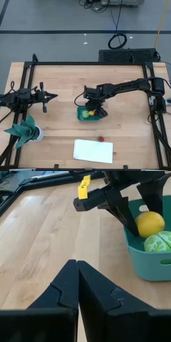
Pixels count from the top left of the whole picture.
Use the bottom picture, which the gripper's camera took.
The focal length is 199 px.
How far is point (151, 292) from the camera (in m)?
0.258
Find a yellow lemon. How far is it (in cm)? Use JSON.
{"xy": [150, 223], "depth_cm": 29.9}
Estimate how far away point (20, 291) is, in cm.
31.5
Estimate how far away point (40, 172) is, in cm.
365.3
